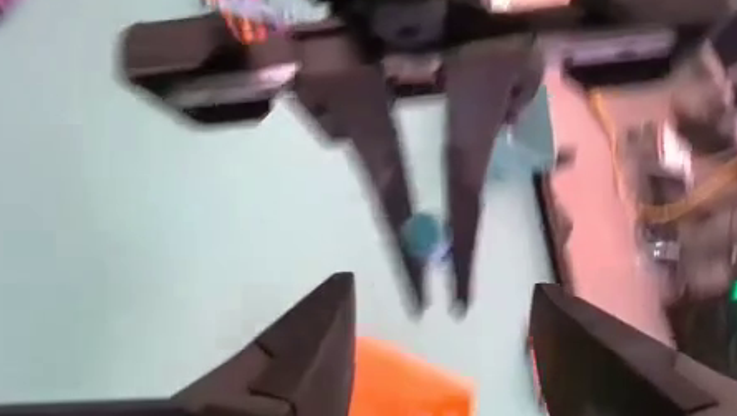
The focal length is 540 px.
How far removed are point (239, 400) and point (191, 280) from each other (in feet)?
1.054

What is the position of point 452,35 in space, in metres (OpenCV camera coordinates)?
(0.028, -0.057, 0.178)

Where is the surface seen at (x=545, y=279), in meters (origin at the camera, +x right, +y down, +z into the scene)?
(0.208, 0.083, 0.617)

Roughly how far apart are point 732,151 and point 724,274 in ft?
2.499

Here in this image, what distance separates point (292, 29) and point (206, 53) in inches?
1.14

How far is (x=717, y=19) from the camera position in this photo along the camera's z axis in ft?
0.500

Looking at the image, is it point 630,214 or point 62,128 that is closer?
point 62,128

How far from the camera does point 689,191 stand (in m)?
2.909

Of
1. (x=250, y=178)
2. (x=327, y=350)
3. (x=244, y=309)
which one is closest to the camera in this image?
(x=327, y=350)

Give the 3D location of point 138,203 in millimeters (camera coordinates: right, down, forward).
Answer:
(-151, -3, 365)

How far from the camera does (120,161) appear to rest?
0.369 metres

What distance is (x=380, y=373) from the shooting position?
386 mm

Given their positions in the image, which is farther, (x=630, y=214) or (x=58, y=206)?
(x=630, y=214)

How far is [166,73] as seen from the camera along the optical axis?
0.573ft

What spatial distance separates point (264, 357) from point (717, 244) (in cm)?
322.2

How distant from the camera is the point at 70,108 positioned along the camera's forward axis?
0.362 meters

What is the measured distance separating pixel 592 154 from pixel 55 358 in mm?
2716

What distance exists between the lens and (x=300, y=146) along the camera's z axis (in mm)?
470

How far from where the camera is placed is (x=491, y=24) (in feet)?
0.577

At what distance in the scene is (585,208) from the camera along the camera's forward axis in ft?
7.861

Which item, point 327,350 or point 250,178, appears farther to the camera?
point 250,178

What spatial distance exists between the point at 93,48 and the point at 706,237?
10.230 ft

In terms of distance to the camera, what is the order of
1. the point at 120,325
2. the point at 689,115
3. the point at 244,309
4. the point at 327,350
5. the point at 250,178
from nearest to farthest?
the point at 327,350, the point at 120,325, the point at 244,309, the point at 250,178, the point at 689,115
